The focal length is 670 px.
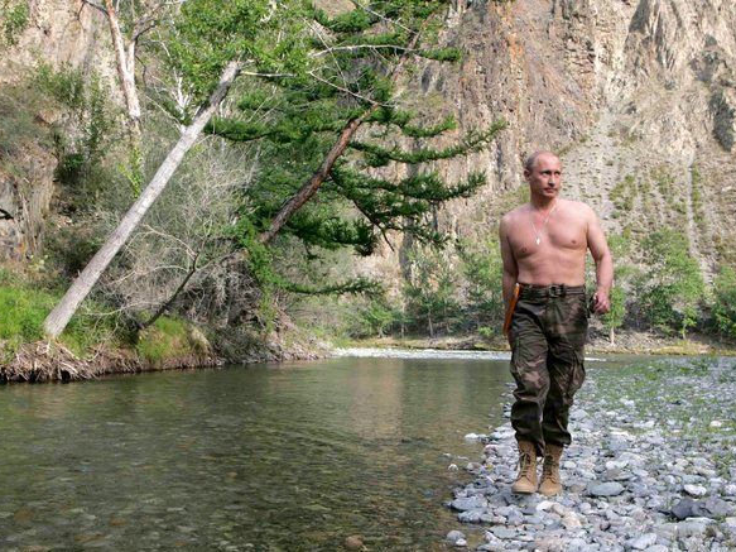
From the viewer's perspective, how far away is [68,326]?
14.6m

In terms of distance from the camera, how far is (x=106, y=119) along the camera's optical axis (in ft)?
80.5

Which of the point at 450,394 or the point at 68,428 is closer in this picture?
the point at 68,428

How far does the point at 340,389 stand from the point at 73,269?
9.66m

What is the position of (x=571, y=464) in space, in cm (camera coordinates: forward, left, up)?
(625, -188, -174)

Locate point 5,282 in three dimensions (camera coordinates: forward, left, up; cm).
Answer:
(1591, 872, -15)

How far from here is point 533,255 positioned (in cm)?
520

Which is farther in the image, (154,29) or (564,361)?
(154,29)

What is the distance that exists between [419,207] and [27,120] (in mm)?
12765

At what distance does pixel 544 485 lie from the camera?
5109 mm

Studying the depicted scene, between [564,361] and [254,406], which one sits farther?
[254,406]

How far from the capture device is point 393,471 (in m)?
6.11

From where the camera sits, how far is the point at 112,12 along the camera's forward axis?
19.3m

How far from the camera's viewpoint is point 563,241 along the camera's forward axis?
16.8ft

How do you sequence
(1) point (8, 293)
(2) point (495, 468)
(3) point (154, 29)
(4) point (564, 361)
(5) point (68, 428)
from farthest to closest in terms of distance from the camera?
(3) point (154, 29) → (1) point (8, 293) → (5) point (68, 428) → (2) point (495, 468) → (4) point (564, 361)

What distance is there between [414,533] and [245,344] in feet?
61.9

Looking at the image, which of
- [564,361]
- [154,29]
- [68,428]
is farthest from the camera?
[154,29]

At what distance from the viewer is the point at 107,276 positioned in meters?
17.1

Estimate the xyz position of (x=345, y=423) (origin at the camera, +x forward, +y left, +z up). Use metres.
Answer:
(9.19, 0.31, -2.03)

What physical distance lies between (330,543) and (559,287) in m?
2.51

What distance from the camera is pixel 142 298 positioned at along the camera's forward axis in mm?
16304

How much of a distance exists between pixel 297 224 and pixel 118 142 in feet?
26.2

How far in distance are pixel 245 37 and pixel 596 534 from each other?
47.3ft
